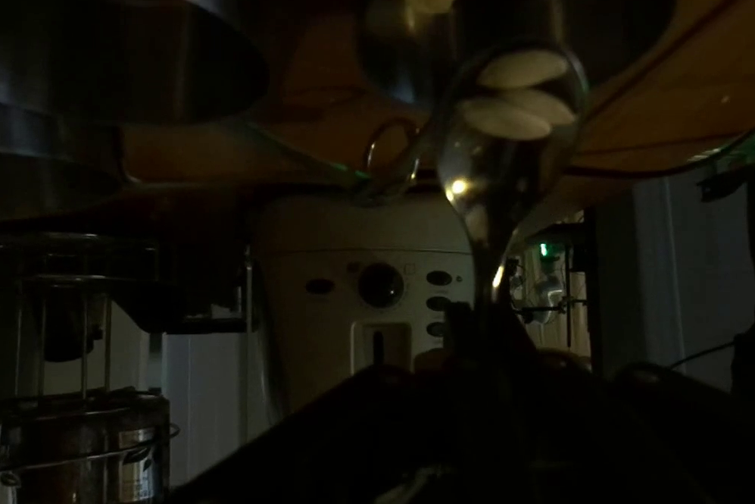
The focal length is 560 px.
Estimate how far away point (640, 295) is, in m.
2.207
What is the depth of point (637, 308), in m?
2.218
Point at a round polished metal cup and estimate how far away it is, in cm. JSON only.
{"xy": [107, 55], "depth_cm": 13.2}
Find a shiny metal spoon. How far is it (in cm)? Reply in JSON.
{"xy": [497, 171], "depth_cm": 13.7}
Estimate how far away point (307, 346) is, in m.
0.323
